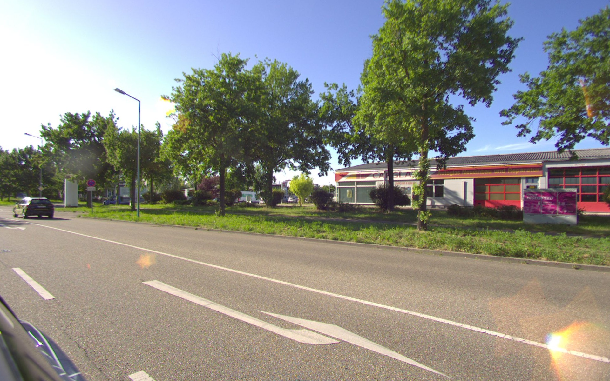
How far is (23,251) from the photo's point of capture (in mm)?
8809

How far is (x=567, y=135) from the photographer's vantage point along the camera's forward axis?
17.5m

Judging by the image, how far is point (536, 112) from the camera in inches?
635

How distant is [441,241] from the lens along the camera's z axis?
32.7 feet

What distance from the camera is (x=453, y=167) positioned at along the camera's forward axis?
2922cm

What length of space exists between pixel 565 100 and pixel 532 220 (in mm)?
5436

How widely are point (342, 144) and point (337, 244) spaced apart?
33.9 ft

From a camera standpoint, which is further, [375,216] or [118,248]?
[375,216]

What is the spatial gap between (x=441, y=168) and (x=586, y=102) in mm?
6982

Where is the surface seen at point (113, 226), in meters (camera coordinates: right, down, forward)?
(-11.03, 2.12, 18.76)

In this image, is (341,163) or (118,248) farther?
(341,163)

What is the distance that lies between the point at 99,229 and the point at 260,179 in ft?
28.2

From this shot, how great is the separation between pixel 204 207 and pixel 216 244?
27.3m

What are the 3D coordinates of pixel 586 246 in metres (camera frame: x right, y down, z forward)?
(8.08, 1.55, 8.94)

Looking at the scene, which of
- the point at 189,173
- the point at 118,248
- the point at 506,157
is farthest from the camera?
the point at 506,157

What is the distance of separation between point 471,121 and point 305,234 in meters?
7.29

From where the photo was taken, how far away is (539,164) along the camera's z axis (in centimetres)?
2526

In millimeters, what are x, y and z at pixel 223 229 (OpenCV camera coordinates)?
(-3782, 1904, 15621)

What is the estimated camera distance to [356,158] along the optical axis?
2144 cm

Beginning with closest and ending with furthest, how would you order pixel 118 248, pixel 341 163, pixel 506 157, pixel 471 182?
pixel 118 248 → pixel 341 163 → pixel 471 182 → pixel 506 157

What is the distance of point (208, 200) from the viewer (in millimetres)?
38976

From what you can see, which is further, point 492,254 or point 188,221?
point 188,221

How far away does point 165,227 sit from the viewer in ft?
59.7
